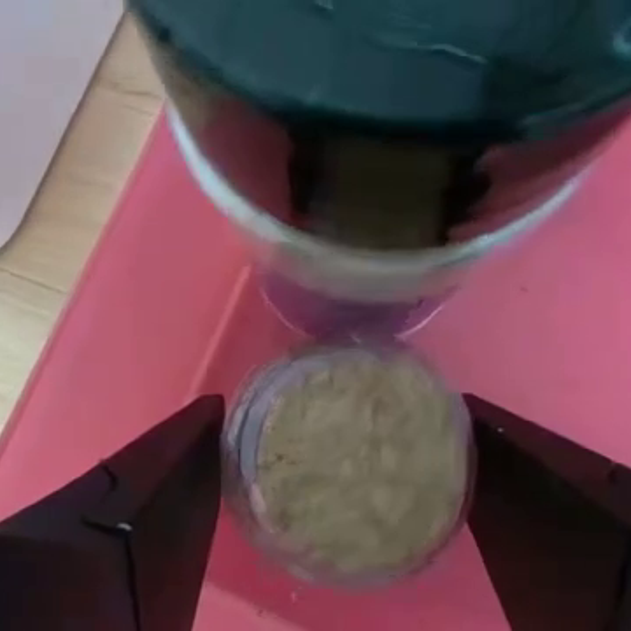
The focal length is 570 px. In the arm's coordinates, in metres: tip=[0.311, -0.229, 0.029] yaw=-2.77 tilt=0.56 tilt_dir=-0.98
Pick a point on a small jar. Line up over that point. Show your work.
Small jar: pixel (351, 460)
Spot straight below the gripper: (334, 415)
Gap right in the image ≈ 0.004 m
Gap up in the image ≈ -0.007 m
Image right, in the arm's axes = (cos(yaw), sin(yaw)) = (cos(-2.77), sin(-2.77)) = (-0.932, -0.363)
Image up, in the arm's axes = (-sin(yaw), cos(yaw)) = (0.363, -0.932)
Move = gap right * image right + gap up * image up = 0.004 * (-0.932, -0.363) + (-0.007) * (0.363, -0.932) = (-0.006, 0.005) m
Target = tip + move = (0.311, -0.229) + (-0.006, 0.005) = (0.305, -0.224) m
Distance to move = sqrt((-0.006)^2 + 0.005^2) = 0.008 m
Lined up to begin with (within 0.02 m)? 0.008 < 0.02, so yes
